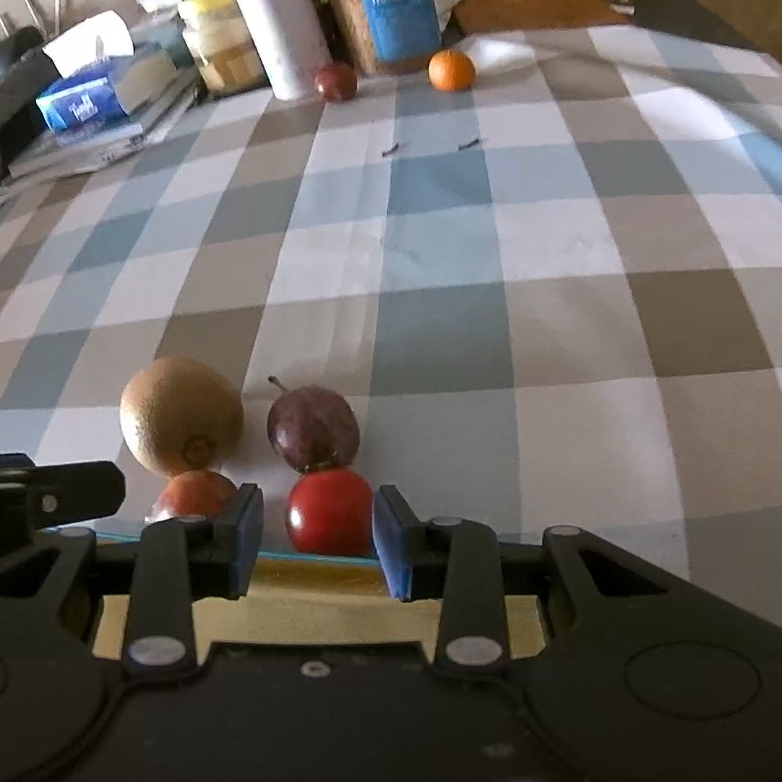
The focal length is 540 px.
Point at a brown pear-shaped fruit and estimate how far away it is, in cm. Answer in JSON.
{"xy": [182, 417], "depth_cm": 21.5}
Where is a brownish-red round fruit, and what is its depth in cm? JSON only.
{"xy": [194, 492], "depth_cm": 20.0}
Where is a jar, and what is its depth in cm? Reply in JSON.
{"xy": [218, 39], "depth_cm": 48.1}
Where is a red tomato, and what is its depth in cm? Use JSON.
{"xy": [331, 505], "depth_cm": 18.2}
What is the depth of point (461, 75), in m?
0.384
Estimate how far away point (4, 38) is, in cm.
138.7
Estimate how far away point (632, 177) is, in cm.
27.9
